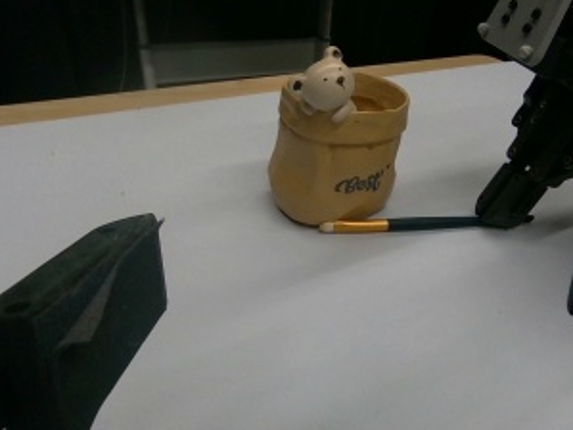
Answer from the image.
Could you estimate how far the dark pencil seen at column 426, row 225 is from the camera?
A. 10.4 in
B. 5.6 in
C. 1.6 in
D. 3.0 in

A

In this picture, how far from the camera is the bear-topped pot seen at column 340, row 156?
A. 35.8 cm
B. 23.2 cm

B

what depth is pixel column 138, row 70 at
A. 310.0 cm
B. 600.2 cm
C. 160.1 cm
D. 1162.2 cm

C

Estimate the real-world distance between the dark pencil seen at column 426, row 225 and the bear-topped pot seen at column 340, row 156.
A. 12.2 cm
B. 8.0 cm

B

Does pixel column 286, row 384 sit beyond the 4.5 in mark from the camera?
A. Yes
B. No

A

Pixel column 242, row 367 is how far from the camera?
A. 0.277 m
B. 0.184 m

B

